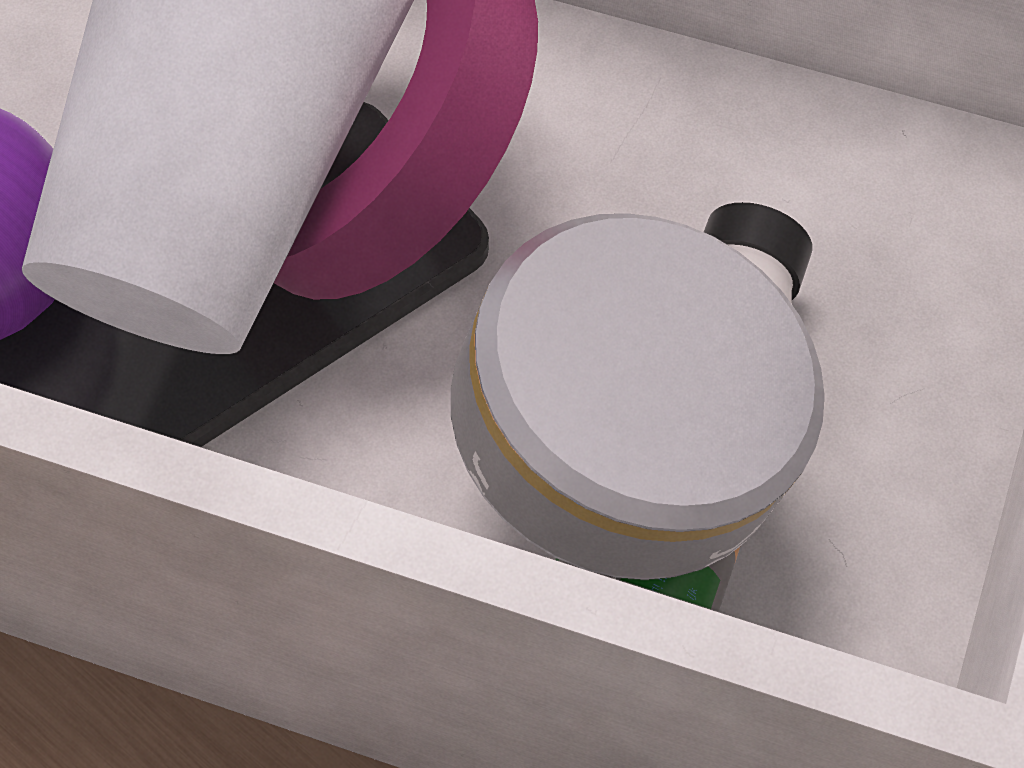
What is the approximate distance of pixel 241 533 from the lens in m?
0.42

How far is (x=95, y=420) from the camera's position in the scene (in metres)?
0.43

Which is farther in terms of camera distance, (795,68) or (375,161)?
(795,68)

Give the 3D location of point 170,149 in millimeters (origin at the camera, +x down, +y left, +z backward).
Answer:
(-54, 79, -477)

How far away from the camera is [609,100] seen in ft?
2.03

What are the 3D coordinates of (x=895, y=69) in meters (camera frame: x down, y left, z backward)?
(-0.093, -0.114, -0.611)

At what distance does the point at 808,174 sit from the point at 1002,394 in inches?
3.49

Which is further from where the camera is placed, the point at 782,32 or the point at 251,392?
the point at 782,32

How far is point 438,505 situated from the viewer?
550 millimetres

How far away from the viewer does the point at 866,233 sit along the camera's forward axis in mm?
594

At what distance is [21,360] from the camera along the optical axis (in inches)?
22.17

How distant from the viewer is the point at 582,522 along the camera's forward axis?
1.515ft

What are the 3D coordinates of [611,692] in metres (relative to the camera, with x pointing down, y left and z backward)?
(0.064, -0.021, -0.426)

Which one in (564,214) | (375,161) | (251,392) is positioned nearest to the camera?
(375,161)

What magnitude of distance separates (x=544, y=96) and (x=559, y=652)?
246 mm

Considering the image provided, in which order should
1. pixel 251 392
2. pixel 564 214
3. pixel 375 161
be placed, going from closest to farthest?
pixel 375 161
pixel 251 392
pixel 564 214

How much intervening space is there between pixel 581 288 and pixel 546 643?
0.10m

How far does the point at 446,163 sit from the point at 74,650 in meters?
0.16

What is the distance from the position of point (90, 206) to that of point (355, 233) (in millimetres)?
69

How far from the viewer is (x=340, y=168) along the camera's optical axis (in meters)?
0.59

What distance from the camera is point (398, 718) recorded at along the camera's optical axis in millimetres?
485

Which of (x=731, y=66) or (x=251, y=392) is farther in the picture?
(x=731, y=66)

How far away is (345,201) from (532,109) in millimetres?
118
